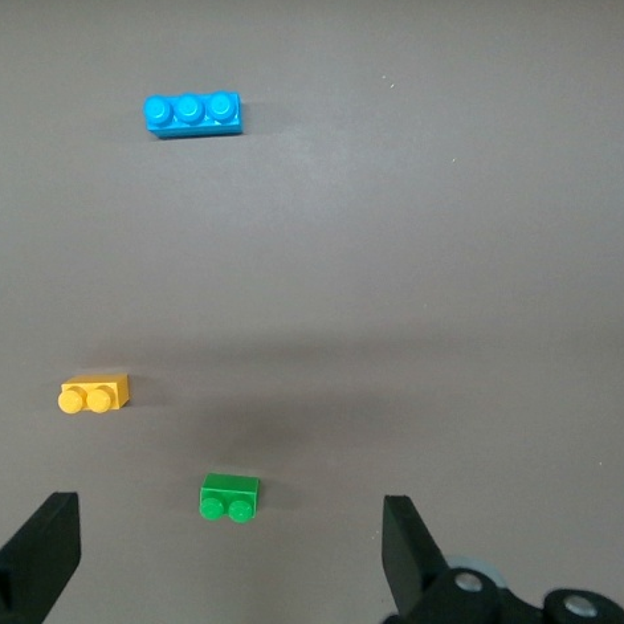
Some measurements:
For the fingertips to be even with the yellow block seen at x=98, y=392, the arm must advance 15 inches.
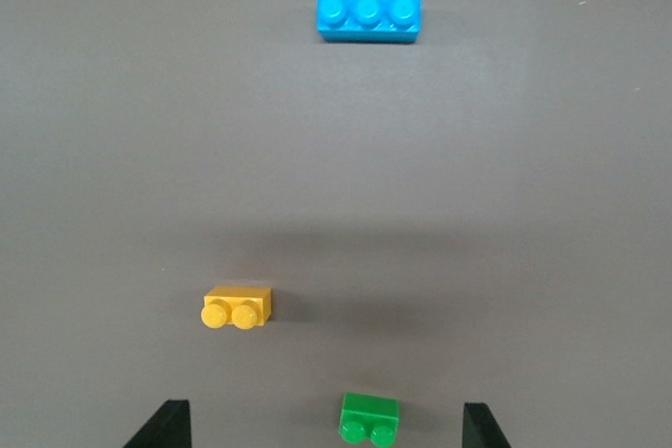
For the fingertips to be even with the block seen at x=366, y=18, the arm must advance 10 inches.
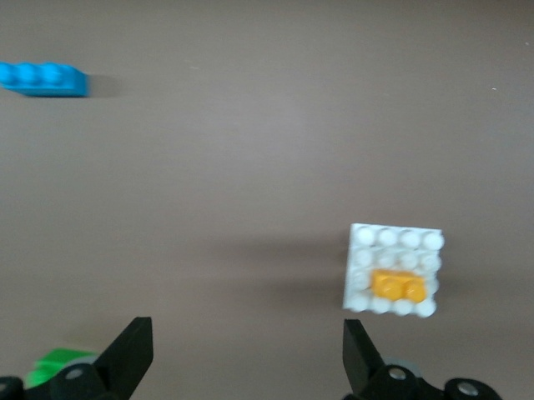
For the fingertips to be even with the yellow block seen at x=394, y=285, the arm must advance 10 inches.
